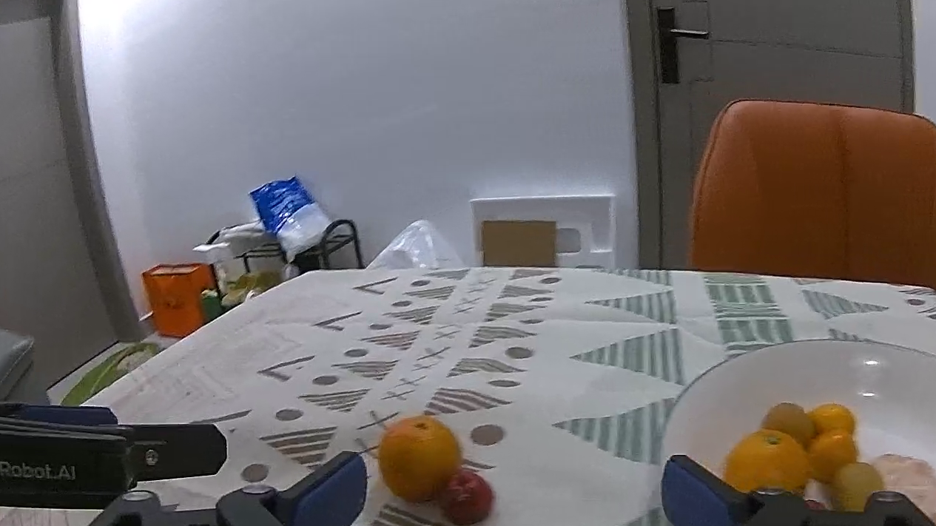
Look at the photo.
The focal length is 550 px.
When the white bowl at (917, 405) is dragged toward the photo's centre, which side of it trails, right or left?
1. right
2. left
1. right
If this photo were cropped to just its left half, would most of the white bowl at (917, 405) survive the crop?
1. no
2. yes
1. no
